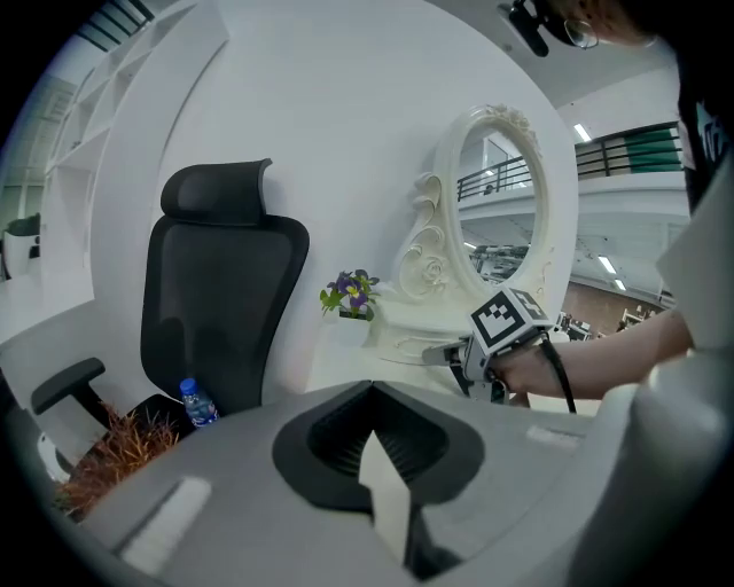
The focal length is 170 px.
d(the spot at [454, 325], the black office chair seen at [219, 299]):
19.8 inches
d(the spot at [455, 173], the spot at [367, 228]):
10.6 inches
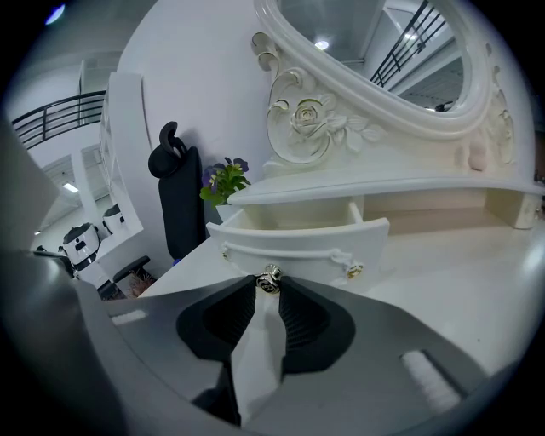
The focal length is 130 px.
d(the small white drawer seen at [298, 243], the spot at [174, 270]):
9.3 inches
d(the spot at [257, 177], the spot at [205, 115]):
12.0 inches
